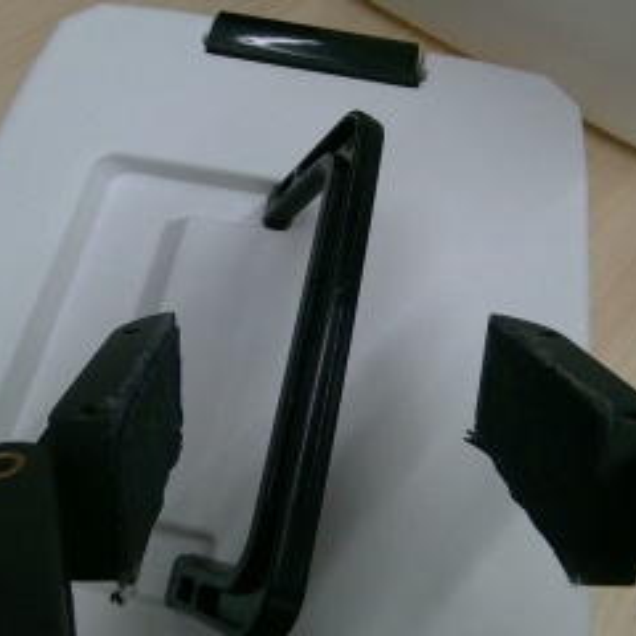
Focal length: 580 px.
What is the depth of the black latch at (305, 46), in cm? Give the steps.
True size ≈ 7.1 cm
Opposite edges: (209, 30), (423, 67)
Apparent size = √((423 - 209)² + (67 - 30)²) = 217 px
Depth = focal length · true size / apparent size = 580 · 7.1 / 217 = 19.0 cm
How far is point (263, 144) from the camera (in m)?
0.174
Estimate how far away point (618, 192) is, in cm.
19.9
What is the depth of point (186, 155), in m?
0.172
